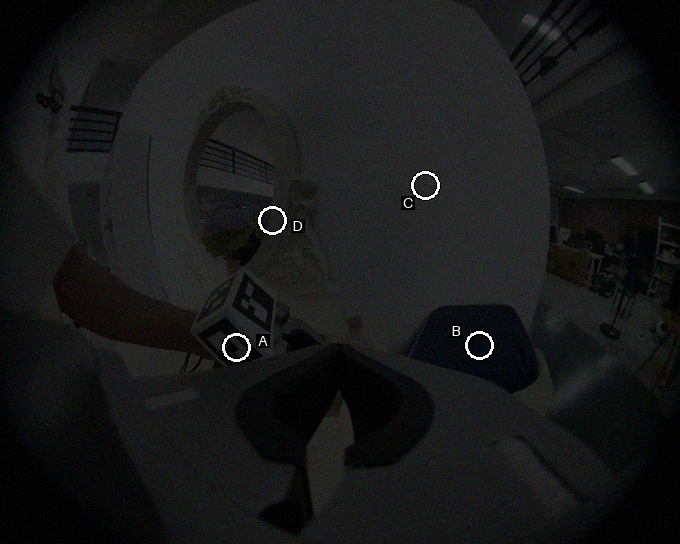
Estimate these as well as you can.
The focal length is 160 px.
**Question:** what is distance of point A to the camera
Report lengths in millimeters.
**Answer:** 126

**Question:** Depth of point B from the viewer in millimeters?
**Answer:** 330

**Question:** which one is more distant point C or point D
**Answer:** point D

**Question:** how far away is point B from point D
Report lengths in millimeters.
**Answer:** 649

